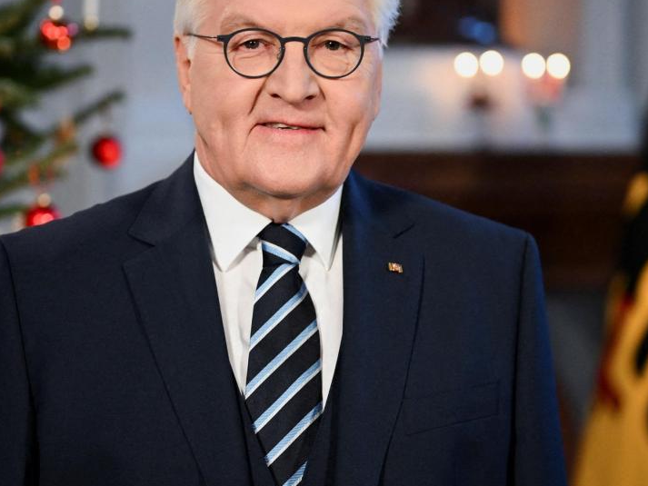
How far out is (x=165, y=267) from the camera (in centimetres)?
138

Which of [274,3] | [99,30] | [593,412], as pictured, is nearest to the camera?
[274,3]

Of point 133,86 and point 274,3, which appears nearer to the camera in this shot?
point 274,3

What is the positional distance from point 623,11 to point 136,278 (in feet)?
10.3

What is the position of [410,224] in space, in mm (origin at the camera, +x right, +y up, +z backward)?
(90, 19, -1475)

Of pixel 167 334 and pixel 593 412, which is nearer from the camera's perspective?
pixel 167 334

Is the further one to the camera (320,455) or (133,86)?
(133,86)

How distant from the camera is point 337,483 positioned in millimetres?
1335

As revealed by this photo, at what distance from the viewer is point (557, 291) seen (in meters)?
4.21

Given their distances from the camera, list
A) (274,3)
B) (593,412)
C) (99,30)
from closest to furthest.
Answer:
(274,3) < (99,30) < (593,412)

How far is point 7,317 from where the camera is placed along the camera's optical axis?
1355 millimetres

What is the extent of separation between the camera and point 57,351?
135cm

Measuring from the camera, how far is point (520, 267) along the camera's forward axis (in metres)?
1.48

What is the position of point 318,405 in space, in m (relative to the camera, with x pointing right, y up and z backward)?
(-0.01, -0.16, -1.37)

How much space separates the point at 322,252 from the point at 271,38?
23cm

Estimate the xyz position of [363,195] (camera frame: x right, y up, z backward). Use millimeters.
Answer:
(42, 50, -1492)

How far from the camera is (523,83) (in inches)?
164

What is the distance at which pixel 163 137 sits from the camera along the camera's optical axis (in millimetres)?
3656

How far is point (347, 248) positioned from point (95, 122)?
2.43m

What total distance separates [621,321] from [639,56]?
115cm

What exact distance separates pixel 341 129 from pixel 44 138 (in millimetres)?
1267

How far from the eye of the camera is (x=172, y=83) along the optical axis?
12.1ft

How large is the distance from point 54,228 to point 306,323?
0.90 feet
